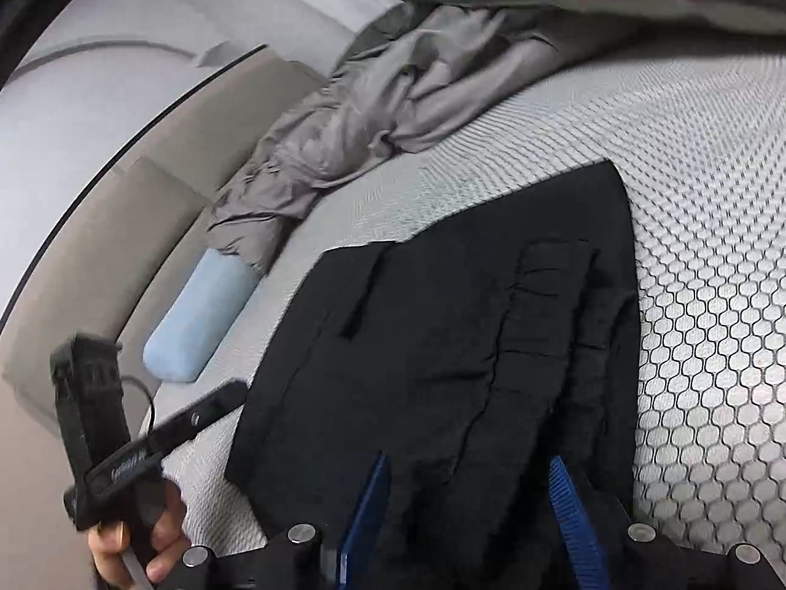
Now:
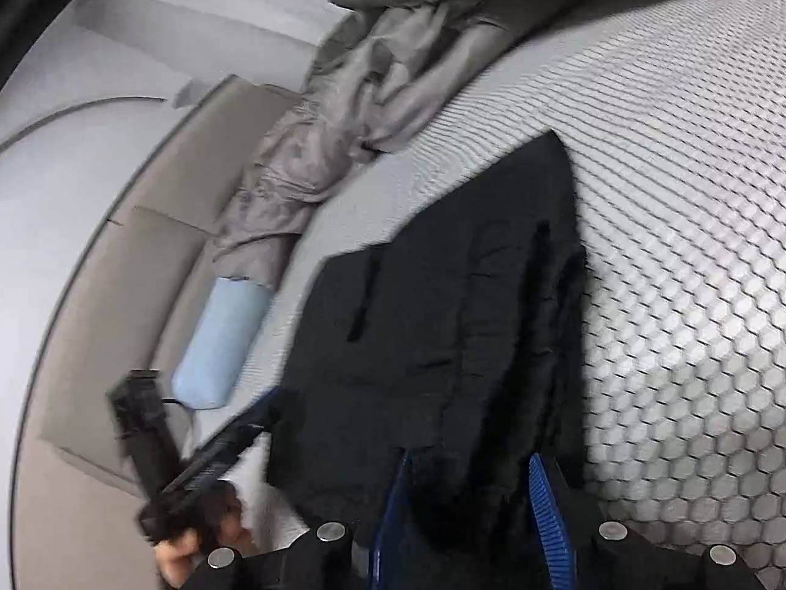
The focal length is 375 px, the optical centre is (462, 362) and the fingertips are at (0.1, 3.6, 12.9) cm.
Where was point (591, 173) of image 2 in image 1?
[646, 212]
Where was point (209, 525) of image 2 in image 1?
[143, 521]
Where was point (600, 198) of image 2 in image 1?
[655, 241]
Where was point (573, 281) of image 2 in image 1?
[623, 325]
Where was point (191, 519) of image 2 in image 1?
[123, 511]
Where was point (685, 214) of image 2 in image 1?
[749, 278]
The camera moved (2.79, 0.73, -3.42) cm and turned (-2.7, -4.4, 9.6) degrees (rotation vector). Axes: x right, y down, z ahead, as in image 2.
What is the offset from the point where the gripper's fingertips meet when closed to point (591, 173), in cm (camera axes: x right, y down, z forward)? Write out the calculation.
Same point in image 1: (646, 212)
Lens distortion: too large to triangulate
Depth ≈ 23.5 cm
Right of the camera ≈ 9.3 cm
Down from the camera ≈ -13.7 cm
From the fingertips = (right, down, depth) - fingertips = (9.3, -13.7, 23.5) - (0.1, 3.6, 12.9) = (9.2, -17.3, 10.6) cm
Between the fingers? no
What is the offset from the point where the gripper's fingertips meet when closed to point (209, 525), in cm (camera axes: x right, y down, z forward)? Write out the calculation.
Same point in image 1: (143, 521)
Lens distortion: too large to triangulate
Depth ≈ 23.9 cm
Right of the camera ≈ -21.3 cm
Down from the camera ≈ 13.6 cm
From the fingertips = (right, down, depth) - fingertips = (-21.3, 13.6, 23.9) - (0.1, 3.6, 12.9) = (-21.4, 10.0, 11.0) cm
Between the fingers? no
